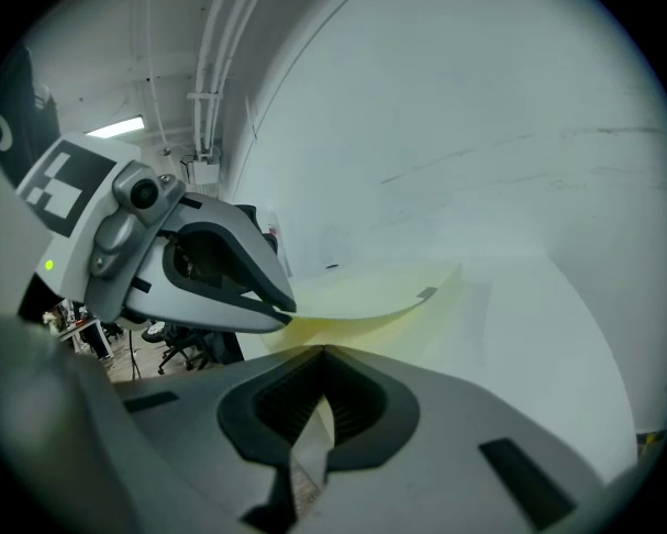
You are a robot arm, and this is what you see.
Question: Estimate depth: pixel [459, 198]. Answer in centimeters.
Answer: approximately 40.9 cm

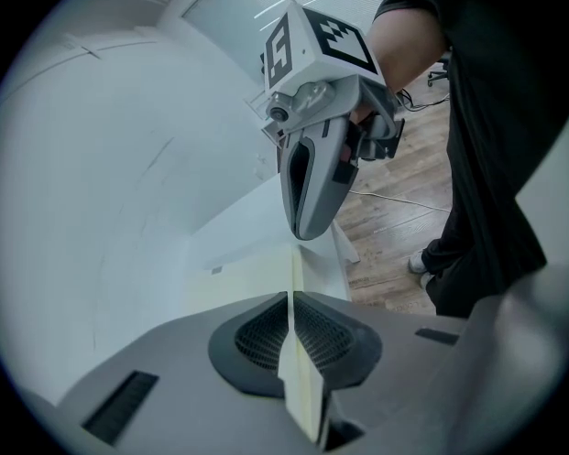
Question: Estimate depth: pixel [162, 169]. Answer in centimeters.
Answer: approximately 51.1 cm

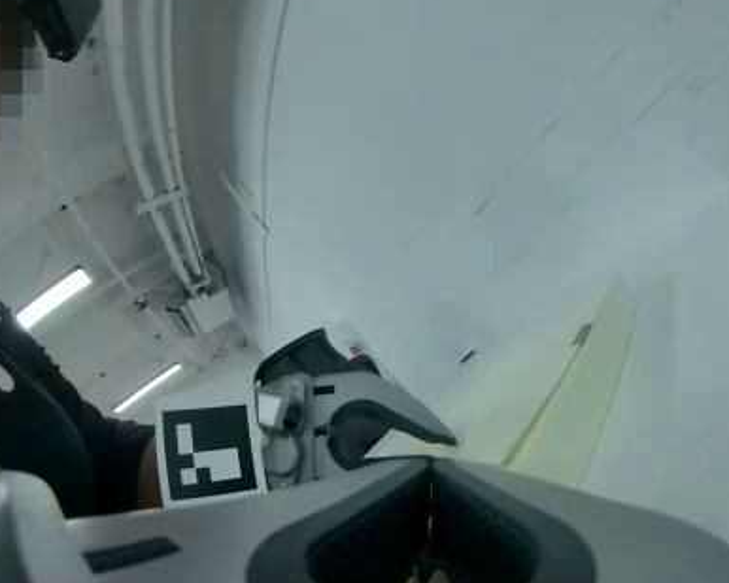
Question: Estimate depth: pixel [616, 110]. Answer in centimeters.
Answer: approximately 34.9 cm

